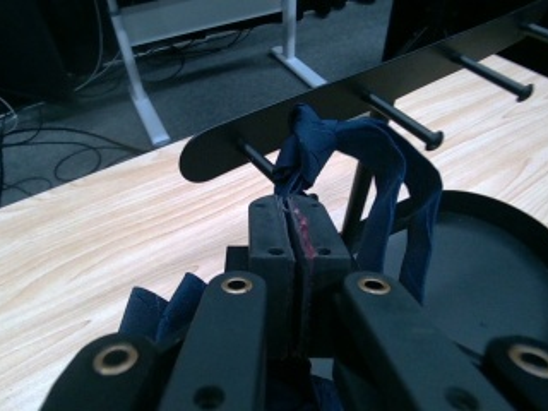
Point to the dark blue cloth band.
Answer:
[381,154]

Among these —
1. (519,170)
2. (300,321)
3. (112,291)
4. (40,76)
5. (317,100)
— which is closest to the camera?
(300,321)

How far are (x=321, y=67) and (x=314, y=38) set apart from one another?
0.292m

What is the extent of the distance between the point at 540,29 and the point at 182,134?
131.1 centimetres

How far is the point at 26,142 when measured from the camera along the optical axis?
4.516 feet

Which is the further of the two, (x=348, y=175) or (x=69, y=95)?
(x=69, y=95)

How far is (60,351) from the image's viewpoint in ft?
0.897

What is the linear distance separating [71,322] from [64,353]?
0.97 inches

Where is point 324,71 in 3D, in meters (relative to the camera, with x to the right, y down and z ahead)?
(0.231, -0.623, 1.743)

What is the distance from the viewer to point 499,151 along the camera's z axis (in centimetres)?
42.3

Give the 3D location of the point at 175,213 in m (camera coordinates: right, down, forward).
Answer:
(-0.098, 0.008, 0.364)

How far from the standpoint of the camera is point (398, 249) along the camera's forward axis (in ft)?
1.087

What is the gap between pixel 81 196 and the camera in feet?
1.239

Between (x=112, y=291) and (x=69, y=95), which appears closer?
(x=112, y=291)

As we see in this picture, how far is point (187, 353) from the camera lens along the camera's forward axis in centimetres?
5.3

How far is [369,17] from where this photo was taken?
6.953 feet

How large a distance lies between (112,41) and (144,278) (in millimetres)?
1654

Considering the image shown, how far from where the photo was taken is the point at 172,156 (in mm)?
418
